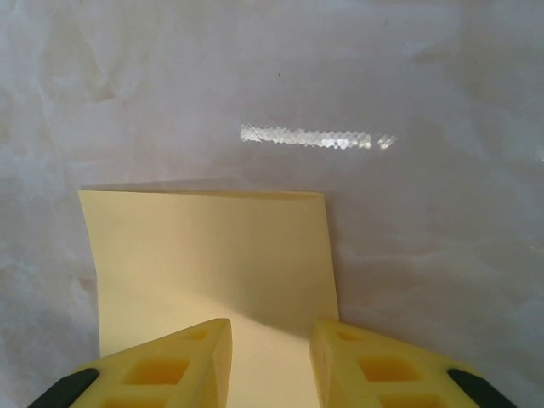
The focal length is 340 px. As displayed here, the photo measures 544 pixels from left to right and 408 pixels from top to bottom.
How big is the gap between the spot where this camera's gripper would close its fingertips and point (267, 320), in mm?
5

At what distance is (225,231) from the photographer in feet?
0.316

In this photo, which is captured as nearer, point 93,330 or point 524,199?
point 524,199

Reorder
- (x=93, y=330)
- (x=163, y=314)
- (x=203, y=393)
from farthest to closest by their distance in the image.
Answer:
(x=93, y=330)
(x=163, y=314)
(x=203, y=393)

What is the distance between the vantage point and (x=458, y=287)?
0.074m

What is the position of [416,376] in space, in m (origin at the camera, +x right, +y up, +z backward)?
(0.028, -0.032, -0.063)

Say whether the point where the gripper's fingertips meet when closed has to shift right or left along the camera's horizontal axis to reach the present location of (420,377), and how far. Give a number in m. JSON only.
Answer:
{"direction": "right", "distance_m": 0.027}

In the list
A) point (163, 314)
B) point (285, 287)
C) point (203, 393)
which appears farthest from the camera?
point (163, 314)

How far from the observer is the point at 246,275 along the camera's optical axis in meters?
0.097

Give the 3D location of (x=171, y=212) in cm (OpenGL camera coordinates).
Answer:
(-3.1, -0.2, -10.3)

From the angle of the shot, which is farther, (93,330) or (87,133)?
(93,330)

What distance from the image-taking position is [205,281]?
0.104 meters

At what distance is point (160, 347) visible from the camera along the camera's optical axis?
7.2 centimetres

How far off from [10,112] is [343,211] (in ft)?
0.430

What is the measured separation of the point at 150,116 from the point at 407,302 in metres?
0.087

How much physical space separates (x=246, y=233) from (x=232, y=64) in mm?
44

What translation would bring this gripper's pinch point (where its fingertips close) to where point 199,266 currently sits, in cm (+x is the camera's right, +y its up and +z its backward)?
(-2.3, 1.7, -1.0)

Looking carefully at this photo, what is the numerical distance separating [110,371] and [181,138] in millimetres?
61

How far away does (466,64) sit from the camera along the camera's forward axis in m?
0.064

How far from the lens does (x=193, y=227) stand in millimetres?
101

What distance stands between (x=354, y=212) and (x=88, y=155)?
0.299 feet

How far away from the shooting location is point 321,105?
0.077 metres

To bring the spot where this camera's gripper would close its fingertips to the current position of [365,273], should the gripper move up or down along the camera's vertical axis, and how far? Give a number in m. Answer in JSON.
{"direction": "up", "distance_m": 0.019}

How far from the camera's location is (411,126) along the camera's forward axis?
0.231 feet

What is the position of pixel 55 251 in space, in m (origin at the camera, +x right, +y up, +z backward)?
(-0.088, -0.018, -0.134)

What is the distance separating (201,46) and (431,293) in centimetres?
8.3
